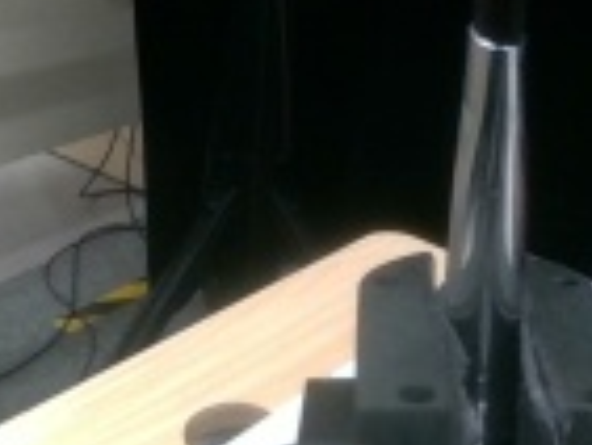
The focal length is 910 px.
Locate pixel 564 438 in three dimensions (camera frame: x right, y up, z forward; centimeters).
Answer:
(2.2, -1.8, 7.3)

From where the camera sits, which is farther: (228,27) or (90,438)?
(228,27)

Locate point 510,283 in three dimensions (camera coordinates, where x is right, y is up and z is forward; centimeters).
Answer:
(2.2, -0.6, 9.0)

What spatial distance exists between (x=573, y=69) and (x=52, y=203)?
125.0cm

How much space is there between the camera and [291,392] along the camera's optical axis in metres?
0.483

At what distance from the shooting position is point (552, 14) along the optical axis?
1157 millimetres

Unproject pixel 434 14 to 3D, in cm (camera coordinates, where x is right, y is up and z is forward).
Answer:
(19.7, 28.9, 128.1)

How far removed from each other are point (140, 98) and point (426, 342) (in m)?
1.324

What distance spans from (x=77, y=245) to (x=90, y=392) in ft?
5.063

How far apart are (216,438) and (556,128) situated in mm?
875

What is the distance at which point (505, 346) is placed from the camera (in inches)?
3.54

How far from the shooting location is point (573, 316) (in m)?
0.090

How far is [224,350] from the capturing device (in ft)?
1.696

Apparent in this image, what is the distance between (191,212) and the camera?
1.524m

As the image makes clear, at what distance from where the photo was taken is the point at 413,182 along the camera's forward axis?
4.594ft

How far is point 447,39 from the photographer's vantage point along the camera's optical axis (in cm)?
127.8

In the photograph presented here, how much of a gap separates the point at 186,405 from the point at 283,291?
0.415 feet

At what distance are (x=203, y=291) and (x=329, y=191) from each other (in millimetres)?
287

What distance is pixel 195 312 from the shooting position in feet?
5.280
